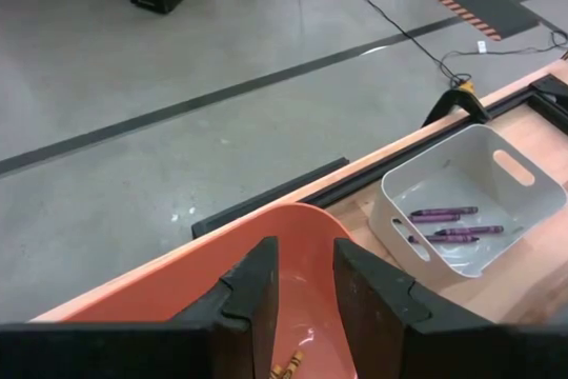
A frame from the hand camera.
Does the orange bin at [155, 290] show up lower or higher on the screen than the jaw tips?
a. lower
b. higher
a. lower
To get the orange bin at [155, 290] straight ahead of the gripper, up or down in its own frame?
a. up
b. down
b. down
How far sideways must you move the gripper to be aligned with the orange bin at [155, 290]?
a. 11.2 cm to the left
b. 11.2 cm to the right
a. 11.2 cm to the left
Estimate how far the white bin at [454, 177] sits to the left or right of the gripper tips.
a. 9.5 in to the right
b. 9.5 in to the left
a. 9.5 in to the right
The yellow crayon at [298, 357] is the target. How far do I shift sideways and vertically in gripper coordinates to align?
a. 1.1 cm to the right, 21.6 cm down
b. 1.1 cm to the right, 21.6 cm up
a. 1.1 cm to the right, 21.6 cm down
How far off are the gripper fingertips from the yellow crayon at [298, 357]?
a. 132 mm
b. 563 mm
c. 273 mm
c. 273 mm
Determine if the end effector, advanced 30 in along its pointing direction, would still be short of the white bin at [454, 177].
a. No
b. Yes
a. No
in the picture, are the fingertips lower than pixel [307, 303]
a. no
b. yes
a. no
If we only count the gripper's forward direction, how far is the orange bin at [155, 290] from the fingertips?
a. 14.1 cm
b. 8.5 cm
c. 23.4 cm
a. 14.1 cm
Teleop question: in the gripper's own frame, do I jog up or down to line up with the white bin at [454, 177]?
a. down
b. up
a. down
